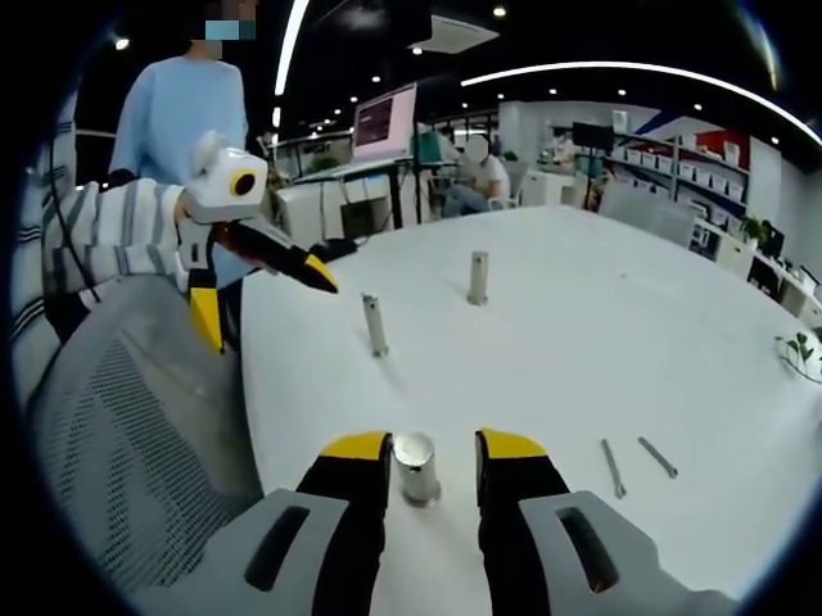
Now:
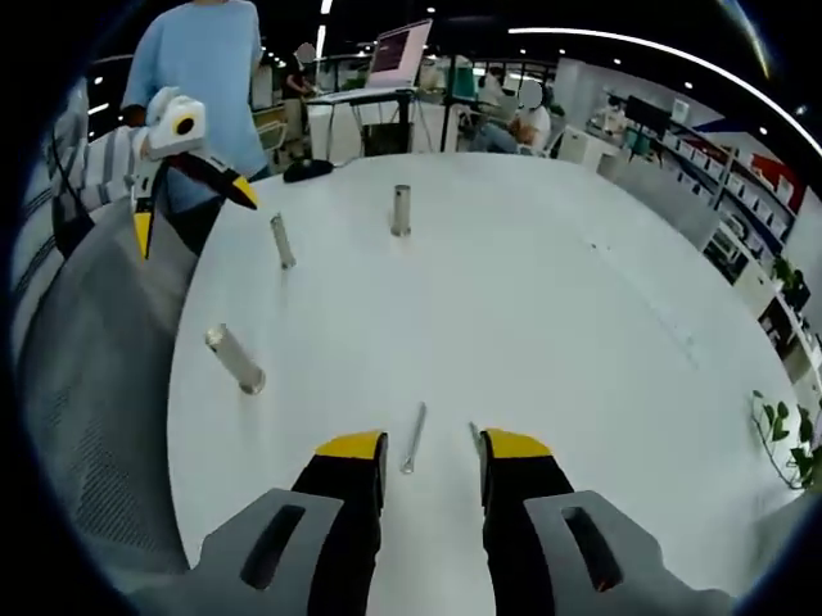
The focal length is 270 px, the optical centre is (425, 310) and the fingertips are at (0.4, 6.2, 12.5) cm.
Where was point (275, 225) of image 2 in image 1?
[370, 307]
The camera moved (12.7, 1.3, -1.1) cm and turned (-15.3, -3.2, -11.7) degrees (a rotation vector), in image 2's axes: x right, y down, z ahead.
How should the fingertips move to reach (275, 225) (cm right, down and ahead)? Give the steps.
Match in image 1: (370, 307)
Lens distortion: too large to triangulate
Depth by eye ≈ 23.8 cm
Right of the camera ≈ -15.5 cm
Down from the camera ≈ -8.9 cm
Offset = (right, down, depth) - fingertips = (-15.5, -8.9, 23.8) - (0.4, 6.2, 12.5) = (-15.9, -15.1, 11.3) cm
Between the fingers? no
